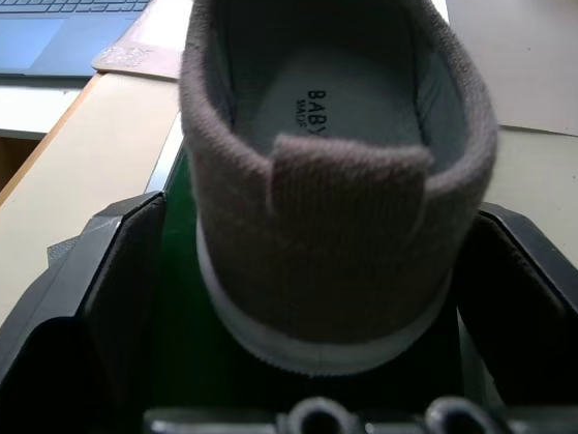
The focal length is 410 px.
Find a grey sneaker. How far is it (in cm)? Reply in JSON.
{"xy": [340, 123], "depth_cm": 10.0}
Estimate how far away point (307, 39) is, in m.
0.100
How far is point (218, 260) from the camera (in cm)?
7.1
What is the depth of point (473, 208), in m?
0.062
